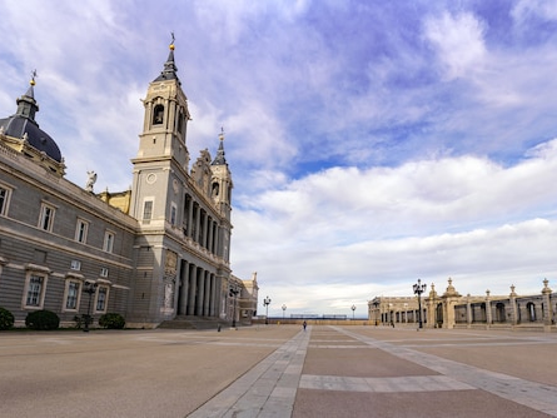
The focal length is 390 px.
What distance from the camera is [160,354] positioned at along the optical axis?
1268 centimetres

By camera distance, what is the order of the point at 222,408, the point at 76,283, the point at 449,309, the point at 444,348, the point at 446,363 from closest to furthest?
the point at 222,408 < the point at 446,363 < the point at 444,348 < the point at 76,283 < the point at 449,309

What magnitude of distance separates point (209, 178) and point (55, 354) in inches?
2119

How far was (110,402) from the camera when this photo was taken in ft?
18.8

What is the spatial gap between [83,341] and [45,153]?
153 feet

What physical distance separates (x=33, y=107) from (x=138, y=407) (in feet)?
227

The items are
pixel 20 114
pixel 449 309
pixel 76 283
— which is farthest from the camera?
pixel 20 114

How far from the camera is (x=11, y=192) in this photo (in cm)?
2726

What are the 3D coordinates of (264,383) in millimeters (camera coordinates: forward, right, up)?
(7663, -247, -3400)

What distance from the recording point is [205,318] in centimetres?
5388

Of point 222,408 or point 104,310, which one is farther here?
point 104,310

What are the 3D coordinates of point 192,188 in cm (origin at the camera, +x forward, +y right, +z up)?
(5265, -1122, 272)

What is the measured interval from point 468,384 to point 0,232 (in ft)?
91.6

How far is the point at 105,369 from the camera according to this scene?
8.89 metres

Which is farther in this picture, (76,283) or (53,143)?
(53,143)

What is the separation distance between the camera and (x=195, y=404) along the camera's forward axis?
5697 millimetres

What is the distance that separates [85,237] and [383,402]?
111ft

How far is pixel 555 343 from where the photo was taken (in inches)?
762

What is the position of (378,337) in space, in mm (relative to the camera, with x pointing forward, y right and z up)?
(27477, 7201, -9164)

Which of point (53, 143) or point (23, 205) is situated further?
point (53, 143)

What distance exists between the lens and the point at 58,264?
31.0 m

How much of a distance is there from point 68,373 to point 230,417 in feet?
15.6

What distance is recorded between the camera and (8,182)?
2685 cm
